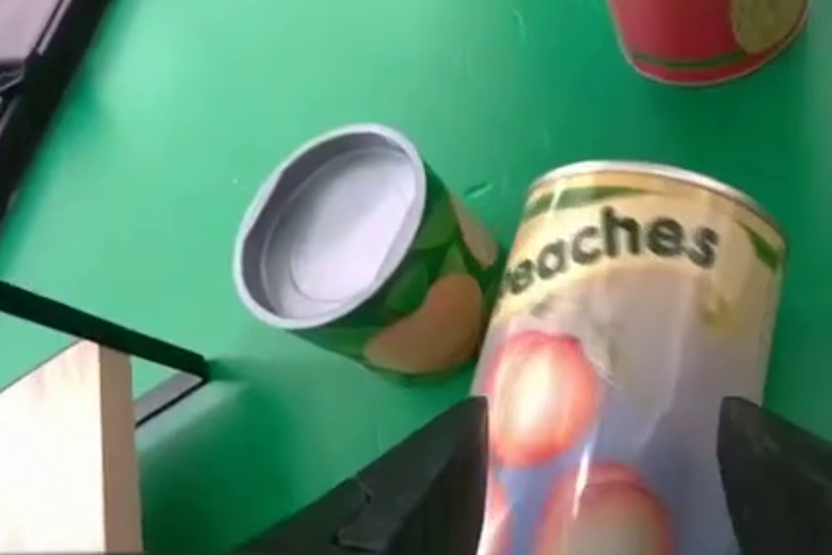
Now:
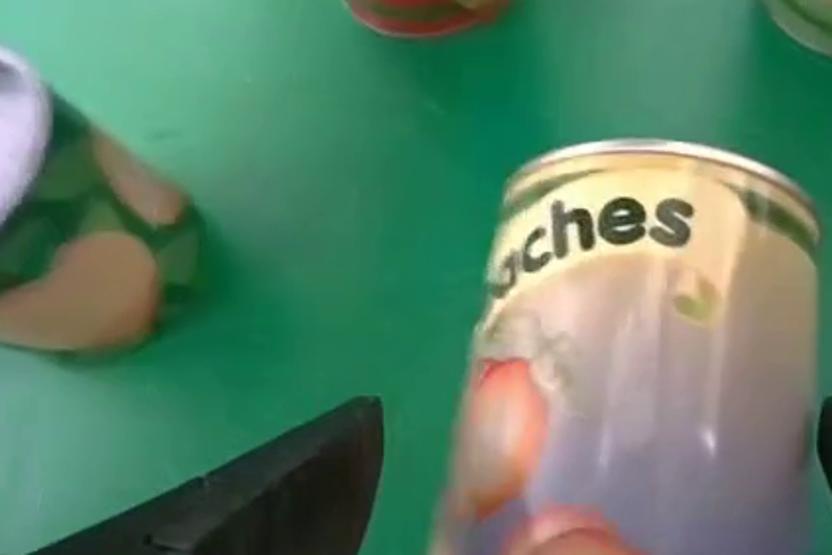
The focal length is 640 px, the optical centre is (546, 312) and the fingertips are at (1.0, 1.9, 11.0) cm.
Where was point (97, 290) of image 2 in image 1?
[444, 321]
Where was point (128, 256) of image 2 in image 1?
[467, 293]
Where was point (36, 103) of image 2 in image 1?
[415, 169]
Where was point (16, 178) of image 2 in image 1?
[406, 231]
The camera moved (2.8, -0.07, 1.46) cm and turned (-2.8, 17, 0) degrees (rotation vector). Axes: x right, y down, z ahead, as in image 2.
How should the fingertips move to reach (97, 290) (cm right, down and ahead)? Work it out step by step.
Same point in image 1: (444, 321)
Lens distortion: small
Without the rotation = (444, 321) rotated by (2.8, -17, 0) degrees = (233, 289)
Parallax in x = 233 - 97 = 136 px
Pixels from centre = 233 - 546 = -313 px
Depth = (focal length * move right - pixels from centre * move ahead) / parallax = (640 * 2.8 - (-313) * 1.46) / 136 = (1792 - (-456.98)) / 136 = 2248.98 / 136 = 16.5 cm
Right of the camera = (x - centre x) * depth / focal length = (97 - 546) * 16.5 / 640 = -11.6 cm
Down from the camera = (y - centre y) * depth / focal length = (290 - 312) * 16.5 / 640 = -0.6 cm
From the fingertips = (right, down, depth) - fingertips = (-11.6, -0.6, 16.5) - (1.0, 1.9, 11.0) = (-12.6, -2.5, 5.5) cm
Between the fingers? no
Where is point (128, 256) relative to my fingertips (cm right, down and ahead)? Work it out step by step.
Same point in image 1: (467, 293)
Lens distortion: small
Without the rotation = (467, 293) rotated by (2.8, -17, 0) degrees = (260, 258)
Parallax in x = 260 - 128 = 132 px
Pixels from centre = 260 - 546 = -286 px
Depth = (focal length * move right - pixels from centre * move ahead) / parallax = (640 * 2.8 - (-286) * 1.46) / 132 = (1792 - (-417.56)) / 132 = 2209.56 / 132 = 16.7 cm
Right of the camera = (x - centre x) * depth / focal length = (128 - 546) * 16.7 / 640 = -10.9 cm
Down from the camera = (y - centre y) * depth / focal length = (256 - 312) * 16.7 / 640 = -1.5 cm
From the fingertips = (right, down, depth) - fingertips = (-10.9, -1.5, 16.7) - (1.0, 1.9, 11.0) = (-11.9, -3.4, 5.7) cm
Between the fingers? no
